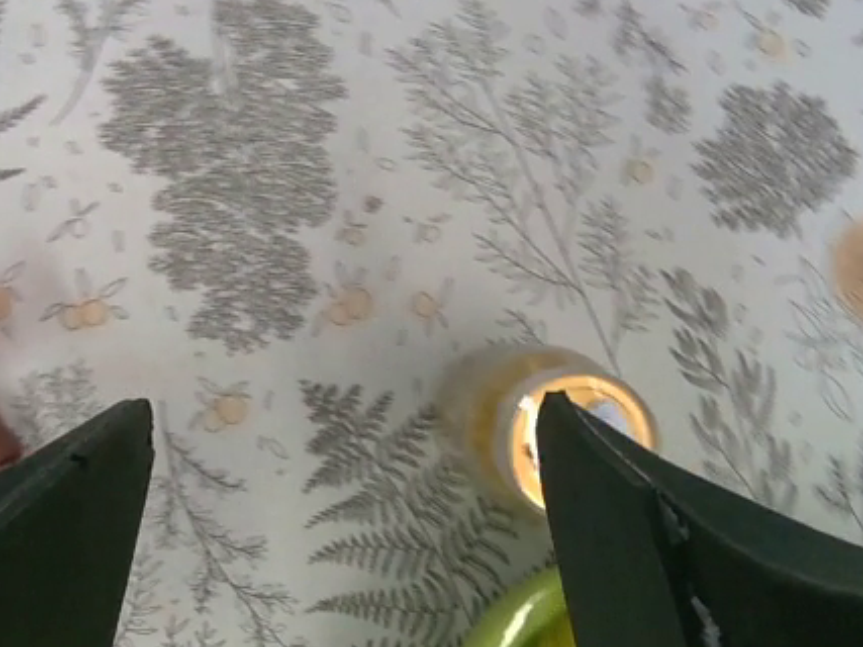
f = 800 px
Prompt: For the gold lid, what's the left/right correction for the gripper? Give it in cm. Use signs: + is left.
Response: -6.4

Prompt: How far ahead of your fingertips is the gold lid, counting only the way the gripper faces? Give it in cm.
Response: 3.1

